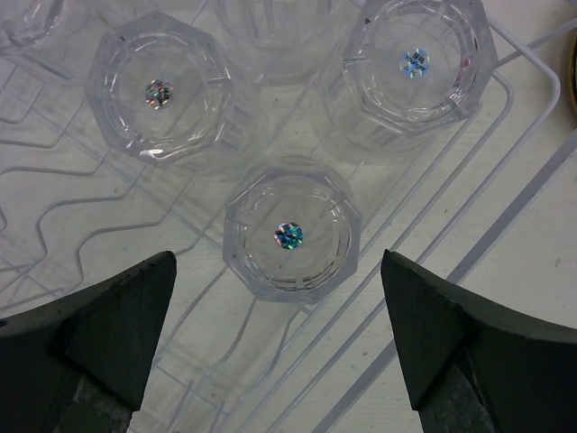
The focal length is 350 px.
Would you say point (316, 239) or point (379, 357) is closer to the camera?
point (316, 239)

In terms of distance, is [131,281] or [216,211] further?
[216,211]

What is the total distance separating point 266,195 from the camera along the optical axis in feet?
0.52

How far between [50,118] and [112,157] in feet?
0.18

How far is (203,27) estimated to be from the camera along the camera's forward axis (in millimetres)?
250

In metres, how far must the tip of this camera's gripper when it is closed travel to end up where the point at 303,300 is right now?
0.03

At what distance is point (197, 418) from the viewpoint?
303mm

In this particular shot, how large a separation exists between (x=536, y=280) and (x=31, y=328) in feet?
1.07

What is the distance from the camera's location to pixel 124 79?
15.3cm

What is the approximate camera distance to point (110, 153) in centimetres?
26.6

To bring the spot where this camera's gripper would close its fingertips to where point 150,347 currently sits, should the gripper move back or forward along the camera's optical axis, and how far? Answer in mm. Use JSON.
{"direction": "back", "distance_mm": 25}

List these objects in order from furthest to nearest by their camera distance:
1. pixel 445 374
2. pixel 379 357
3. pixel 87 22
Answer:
pixel 379 357 > pixel 87 22 > pixel 445 374

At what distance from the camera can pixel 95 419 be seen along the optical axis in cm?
8.8

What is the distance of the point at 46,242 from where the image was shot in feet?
0.92

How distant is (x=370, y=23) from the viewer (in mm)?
146

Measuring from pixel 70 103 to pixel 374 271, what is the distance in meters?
0.26

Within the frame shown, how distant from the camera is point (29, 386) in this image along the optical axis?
6.6 cm

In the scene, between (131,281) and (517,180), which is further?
(517,180)

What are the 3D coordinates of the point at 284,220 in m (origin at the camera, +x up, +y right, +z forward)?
(-0.001, -0.004, 0.160)

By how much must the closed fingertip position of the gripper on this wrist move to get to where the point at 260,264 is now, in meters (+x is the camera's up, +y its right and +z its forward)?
(0.003, -0.008, 0.016)

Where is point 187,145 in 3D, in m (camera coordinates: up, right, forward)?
(0.033, -0.048, 0.159)

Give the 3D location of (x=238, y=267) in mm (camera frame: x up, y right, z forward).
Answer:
(-22, -26, 164)

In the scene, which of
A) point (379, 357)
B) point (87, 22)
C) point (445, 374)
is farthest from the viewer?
point (379, 357)

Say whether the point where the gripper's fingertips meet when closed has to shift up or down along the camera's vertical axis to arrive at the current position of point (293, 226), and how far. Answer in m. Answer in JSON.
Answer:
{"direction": "up", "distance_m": 0.021}

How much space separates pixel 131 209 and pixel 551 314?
348 mm

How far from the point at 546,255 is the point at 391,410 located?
0.18 metres

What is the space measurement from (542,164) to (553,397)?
262mm
